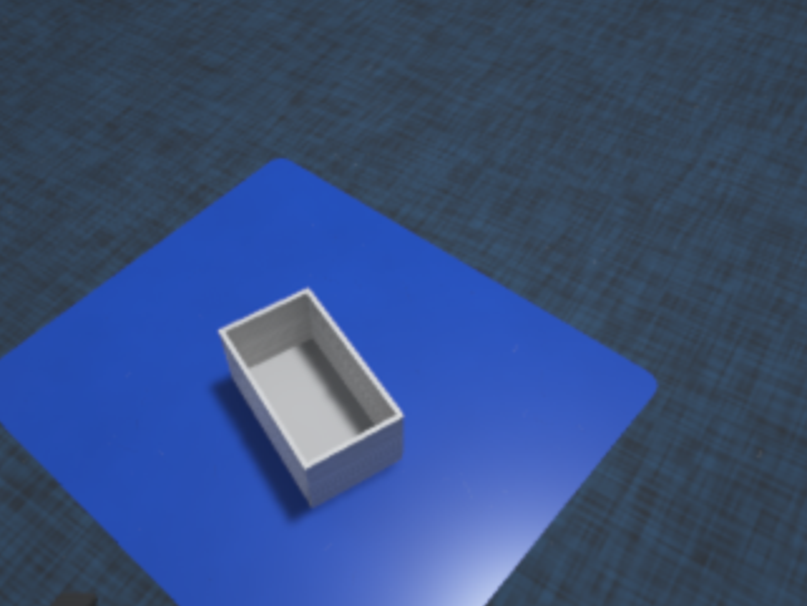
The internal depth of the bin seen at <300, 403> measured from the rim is 1.8 inches.
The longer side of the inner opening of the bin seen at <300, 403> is 3.9 inches.
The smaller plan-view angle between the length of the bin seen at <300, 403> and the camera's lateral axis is 57 deg.
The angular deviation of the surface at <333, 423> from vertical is 90 deg.
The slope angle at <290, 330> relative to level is 90 deg.
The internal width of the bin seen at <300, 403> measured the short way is 2.1 inches.
